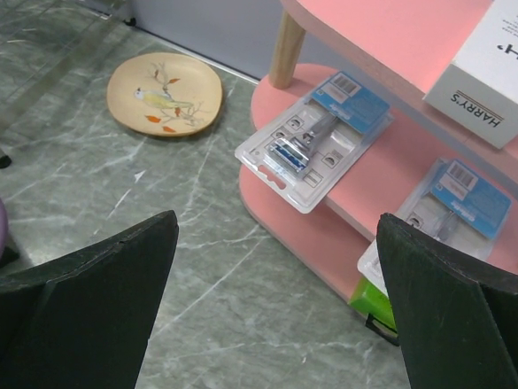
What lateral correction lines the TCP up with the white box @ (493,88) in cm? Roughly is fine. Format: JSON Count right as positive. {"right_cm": 12}
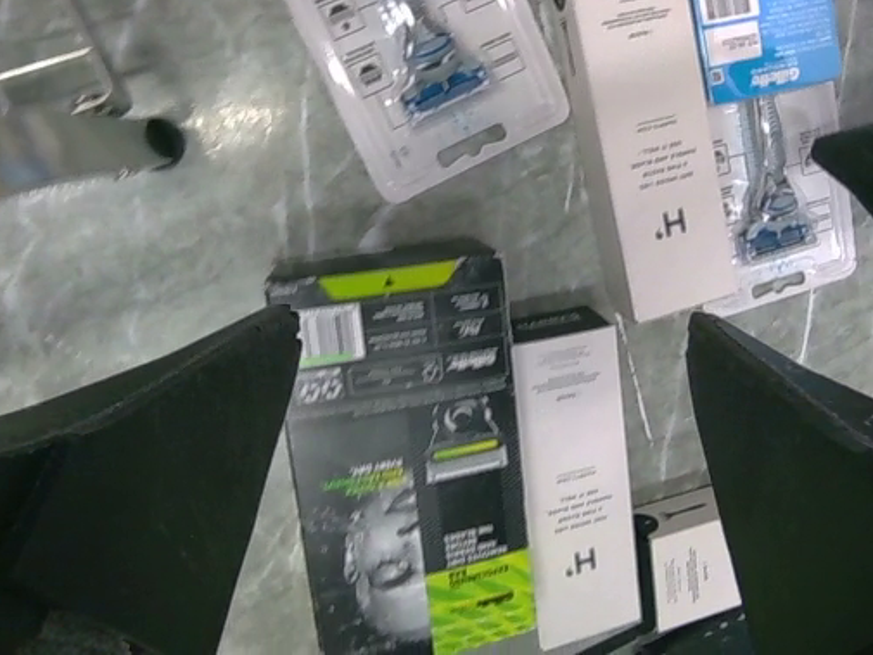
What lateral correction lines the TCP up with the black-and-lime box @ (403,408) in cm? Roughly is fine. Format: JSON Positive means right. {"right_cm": -4}
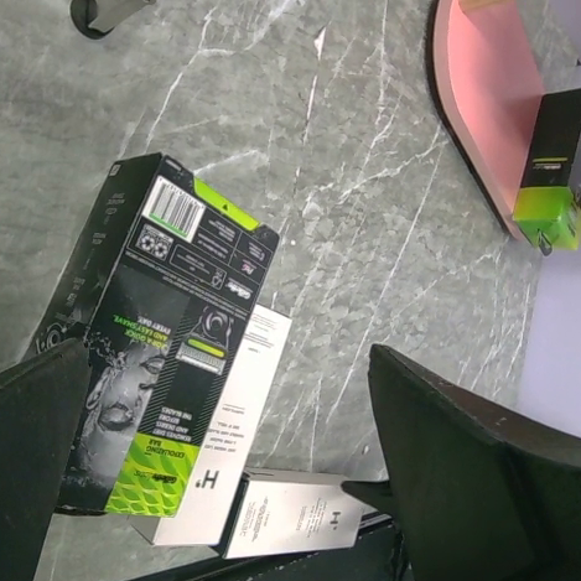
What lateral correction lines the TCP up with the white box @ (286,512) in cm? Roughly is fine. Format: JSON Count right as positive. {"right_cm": 4}
